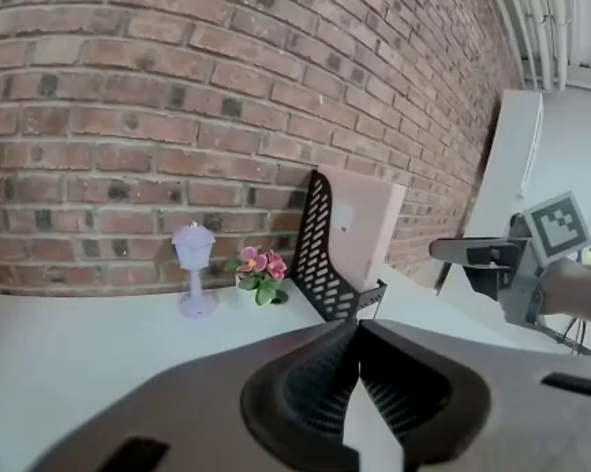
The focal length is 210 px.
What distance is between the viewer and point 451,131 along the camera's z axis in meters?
0.686

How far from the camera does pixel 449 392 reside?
38 millimetres

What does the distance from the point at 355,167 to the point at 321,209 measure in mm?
197

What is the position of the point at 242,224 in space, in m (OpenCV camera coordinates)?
(-0.123, -0.026, 0.485)

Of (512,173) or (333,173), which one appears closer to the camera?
(333,173)

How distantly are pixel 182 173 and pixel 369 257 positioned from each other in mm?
385

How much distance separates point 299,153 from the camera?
0.468m

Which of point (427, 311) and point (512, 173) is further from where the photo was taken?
point (512, 173)

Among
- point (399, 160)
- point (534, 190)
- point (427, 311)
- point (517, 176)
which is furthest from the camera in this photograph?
point (534, 190)

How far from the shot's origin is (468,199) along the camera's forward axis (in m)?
1.070

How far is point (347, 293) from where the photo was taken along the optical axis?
1.280 ft

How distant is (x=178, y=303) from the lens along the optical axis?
442 millimetres

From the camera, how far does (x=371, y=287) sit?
373 mm

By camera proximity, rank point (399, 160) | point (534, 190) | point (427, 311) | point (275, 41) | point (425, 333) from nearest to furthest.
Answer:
point (425, 333)
point (275, 41)
point (427, 311)
point (399, 160)
point (534, 190)

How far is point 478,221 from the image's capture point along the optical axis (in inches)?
38.60

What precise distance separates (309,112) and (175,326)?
0.530 metres

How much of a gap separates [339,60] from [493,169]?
4.030 ft

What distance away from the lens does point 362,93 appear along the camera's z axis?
45.7 cm

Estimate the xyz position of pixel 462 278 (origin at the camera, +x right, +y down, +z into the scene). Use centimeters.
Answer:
(113.1, 32.9, 111.7)

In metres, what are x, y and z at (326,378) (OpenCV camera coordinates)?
(0.010, 0.057, 0.074)

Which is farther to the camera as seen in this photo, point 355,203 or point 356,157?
point 356,157

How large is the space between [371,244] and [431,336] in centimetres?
28.0

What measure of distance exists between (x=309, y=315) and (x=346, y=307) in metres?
0.110
